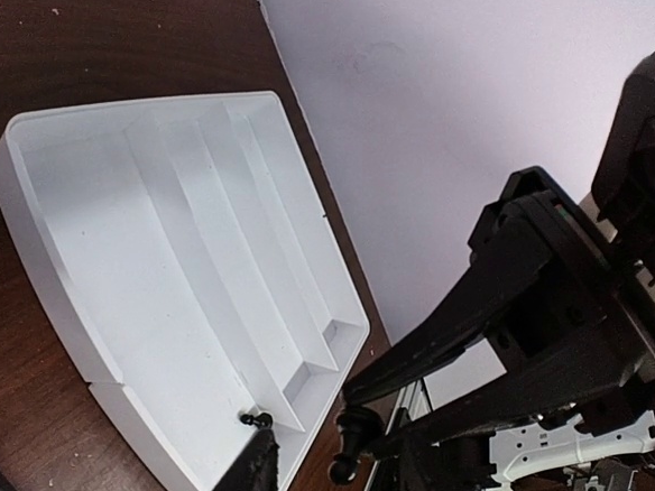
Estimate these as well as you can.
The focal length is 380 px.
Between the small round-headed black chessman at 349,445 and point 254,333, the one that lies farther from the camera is point 254,333.
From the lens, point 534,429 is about 35 centimeters away.
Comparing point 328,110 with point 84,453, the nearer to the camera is point 84,453.
